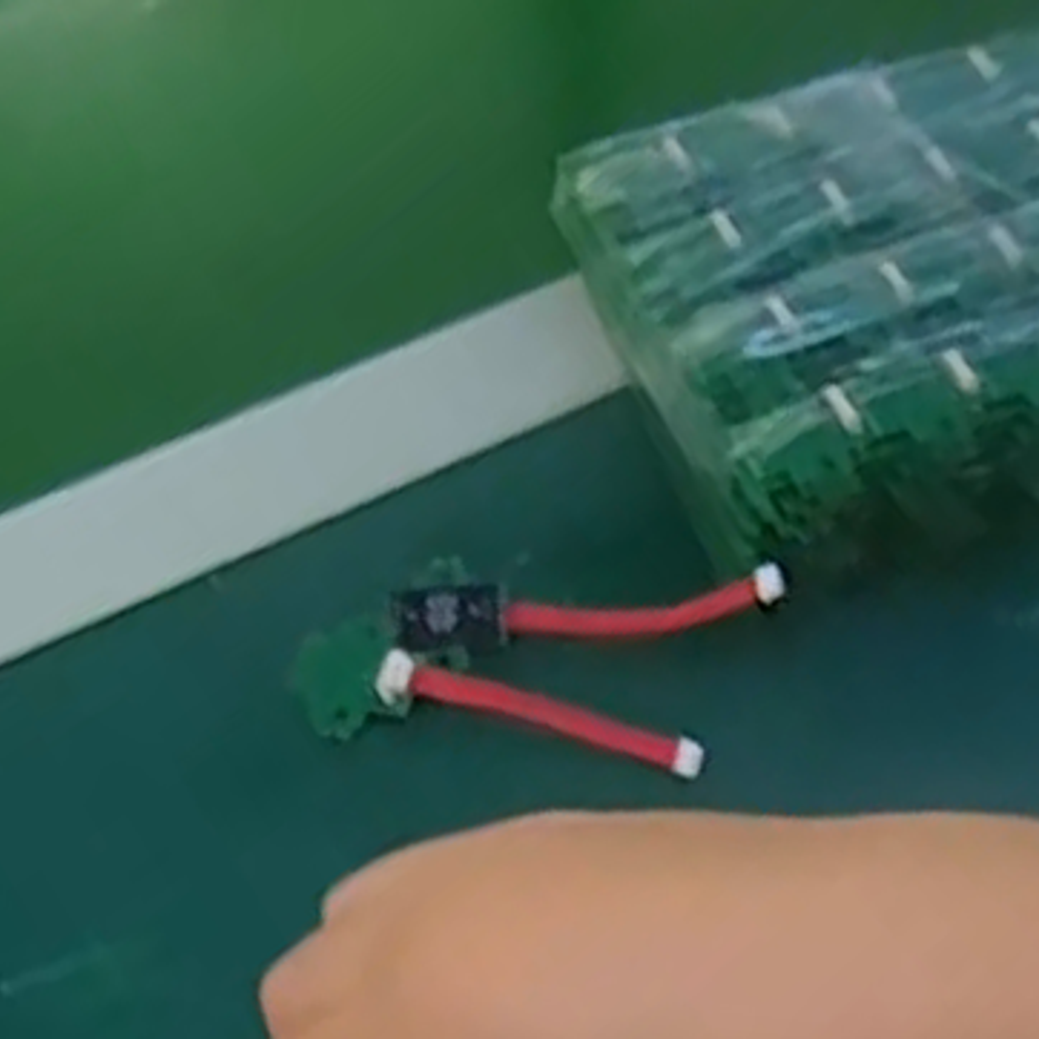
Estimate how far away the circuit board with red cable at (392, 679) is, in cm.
41.2
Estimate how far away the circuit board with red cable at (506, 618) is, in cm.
41.9
